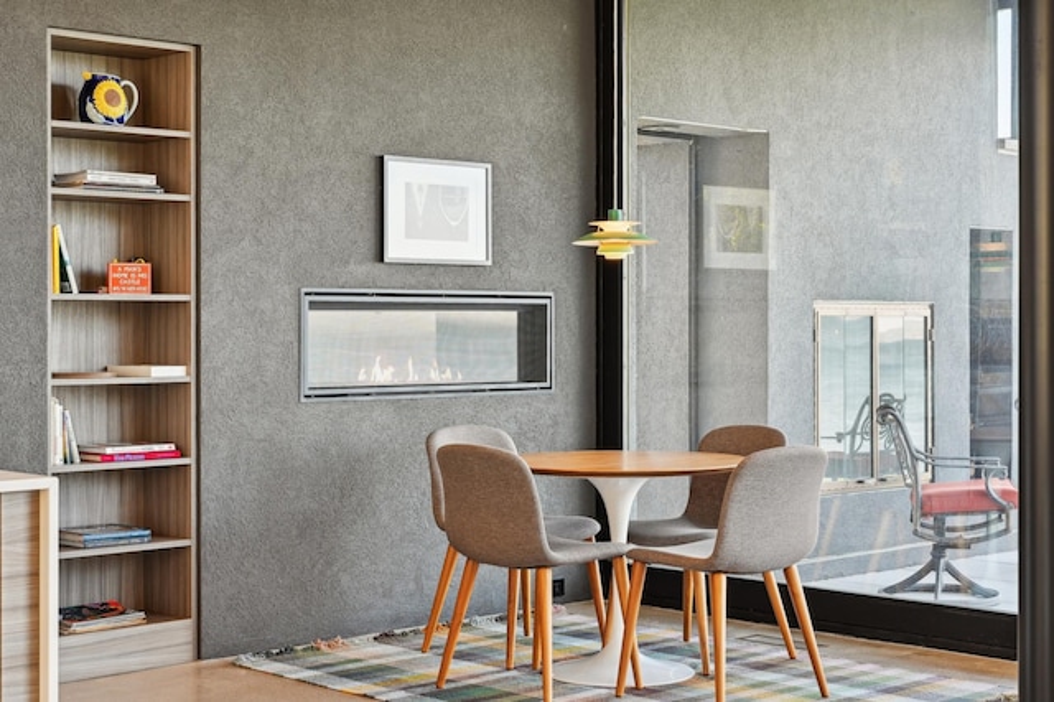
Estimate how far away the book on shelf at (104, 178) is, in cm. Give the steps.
Edges: (53, 177), (157, 179)
Actual size ≈ 35.6 cm
Size in the image = √((157 − 53)² + (179 − 177)²) = 104 px
Focal length ≈ 1530 px
Depth = focal length × actual size ÷ size in the image = 1530 × 35.6 ÷ 104 = 523.7 cm
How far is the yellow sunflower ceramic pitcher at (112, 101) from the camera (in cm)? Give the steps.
Edges: (77, 99), (139, 99)
Actual size ≈ 21.1 cm
Size in the image = 139 − 77 = 62 px
Depth = focal length × actual size ÷ size in the image = 1530 × 21.1 ÷ 62 = 520.7 cm
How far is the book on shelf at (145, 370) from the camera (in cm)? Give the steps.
Edges: (105, 370), (187, 370)
Actual size ≈ 28.7 cm
Size in the image = 187 − 105 = 82 px
Depth = focal length × actual size ÷ size in the image = 1530 × 28.7 ÷ 82 = 535.5 cm
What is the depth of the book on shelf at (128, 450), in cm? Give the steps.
Edges: (78, 451), (179, 450)
Actual size ≈ 34.9 cm
Size in the image = √((179 − 78)² + (451 − 450)²) = 101 px
Depth = focal length × actual size ÷ size in the image = 1530 × 34.9 ÷ 101 = 528.7 cm
